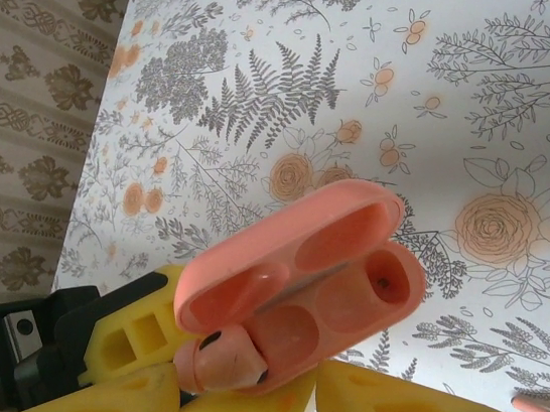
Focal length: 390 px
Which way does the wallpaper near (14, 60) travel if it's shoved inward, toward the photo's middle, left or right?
Right.
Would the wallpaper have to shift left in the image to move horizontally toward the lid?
No.
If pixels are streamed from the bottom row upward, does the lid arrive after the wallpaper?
No.
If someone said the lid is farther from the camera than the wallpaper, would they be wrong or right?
Wrong.
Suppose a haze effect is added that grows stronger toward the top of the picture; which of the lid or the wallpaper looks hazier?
The wallpaper.
